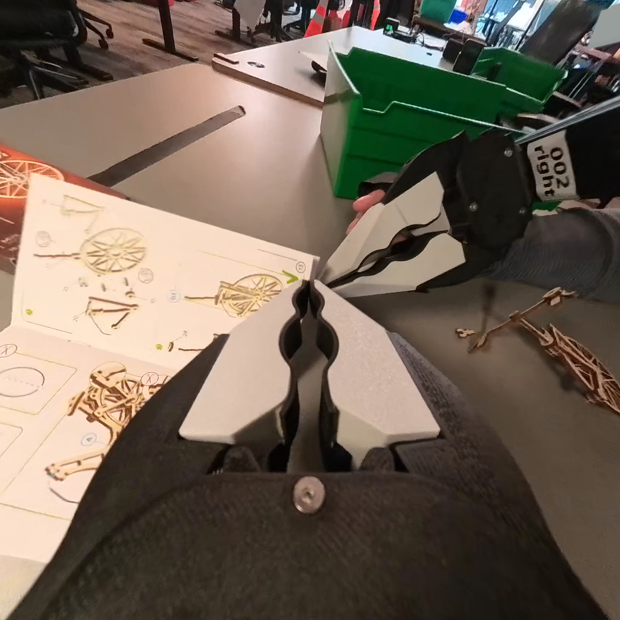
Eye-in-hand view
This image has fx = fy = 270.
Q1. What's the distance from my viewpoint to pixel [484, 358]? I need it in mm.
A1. Looks like 217 millimetres.

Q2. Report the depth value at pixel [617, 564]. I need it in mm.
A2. That's 147 millimetres.

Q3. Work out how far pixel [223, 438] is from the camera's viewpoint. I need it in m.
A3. Looks like 0.064 metres.

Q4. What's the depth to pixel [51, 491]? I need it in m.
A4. Roughly 0.121 metres from the viewpoint.

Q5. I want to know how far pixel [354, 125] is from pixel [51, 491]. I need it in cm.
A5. I get 32.6 centimetres.

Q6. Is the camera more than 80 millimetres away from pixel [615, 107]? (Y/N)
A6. Y

